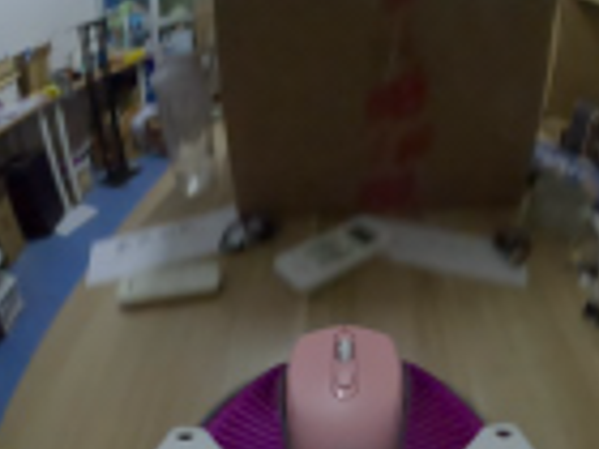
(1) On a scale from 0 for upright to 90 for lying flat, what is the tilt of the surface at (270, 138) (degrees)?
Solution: 1°
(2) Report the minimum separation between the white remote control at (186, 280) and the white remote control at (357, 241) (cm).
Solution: 6.1 cm
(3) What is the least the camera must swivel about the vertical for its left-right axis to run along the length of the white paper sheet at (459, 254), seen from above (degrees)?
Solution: 31°
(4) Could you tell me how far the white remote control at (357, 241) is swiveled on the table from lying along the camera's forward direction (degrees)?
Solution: 58°
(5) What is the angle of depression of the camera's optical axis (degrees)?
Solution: 33°
